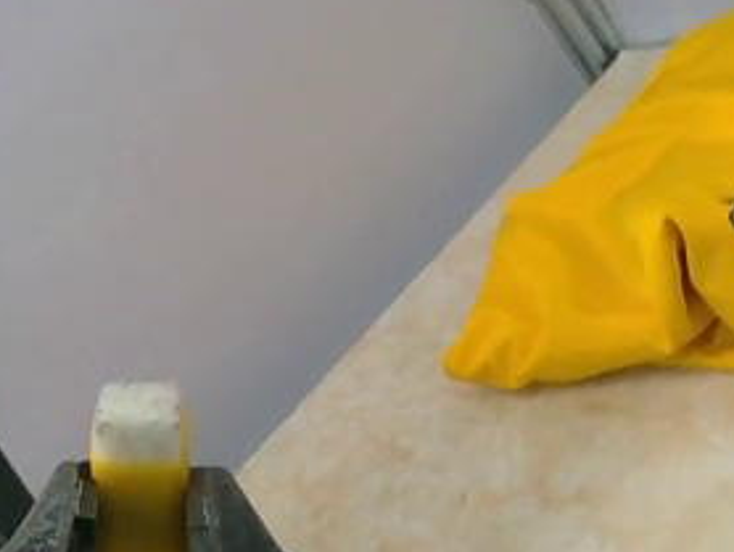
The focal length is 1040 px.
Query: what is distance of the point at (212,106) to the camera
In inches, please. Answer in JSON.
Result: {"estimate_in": 29.9}
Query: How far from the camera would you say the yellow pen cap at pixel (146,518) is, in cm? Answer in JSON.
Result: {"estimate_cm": 13.7}
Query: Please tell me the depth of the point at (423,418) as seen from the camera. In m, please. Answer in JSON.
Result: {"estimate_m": 0.640}
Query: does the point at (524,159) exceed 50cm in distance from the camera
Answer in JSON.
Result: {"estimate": true}
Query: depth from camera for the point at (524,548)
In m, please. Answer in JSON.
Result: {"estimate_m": 0.508}
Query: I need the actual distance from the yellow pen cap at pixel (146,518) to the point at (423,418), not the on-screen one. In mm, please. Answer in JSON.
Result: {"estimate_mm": 509}
